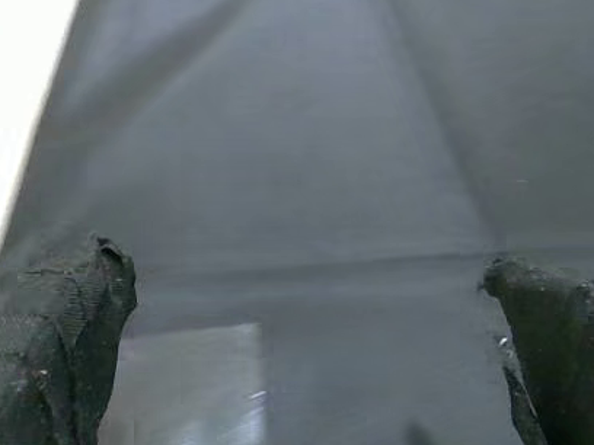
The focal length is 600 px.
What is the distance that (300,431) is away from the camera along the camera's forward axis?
0.537ft

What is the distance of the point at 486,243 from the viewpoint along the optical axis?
21.4 cm

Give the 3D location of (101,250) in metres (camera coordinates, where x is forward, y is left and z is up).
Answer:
(0.091, 0.030, -0.004)

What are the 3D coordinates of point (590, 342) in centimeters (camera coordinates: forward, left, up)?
(7.8, -3.8, -1.5)

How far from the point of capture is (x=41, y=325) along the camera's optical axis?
0.069m

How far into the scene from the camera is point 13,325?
0.222 ft

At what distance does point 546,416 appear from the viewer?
88 mm

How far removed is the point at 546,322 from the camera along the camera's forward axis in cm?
8.8

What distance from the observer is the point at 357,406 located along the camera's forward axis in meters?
0.168

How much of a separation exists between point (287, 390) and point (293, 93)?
15.1 cm

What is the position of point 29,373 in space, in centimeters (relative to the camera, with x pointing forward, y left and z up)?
(6.6, 3.0, -1.7)

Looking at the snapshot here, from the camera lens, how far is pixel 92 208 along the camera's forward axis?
0.762 ft

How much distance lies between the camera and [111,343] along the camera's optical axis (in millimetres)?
89
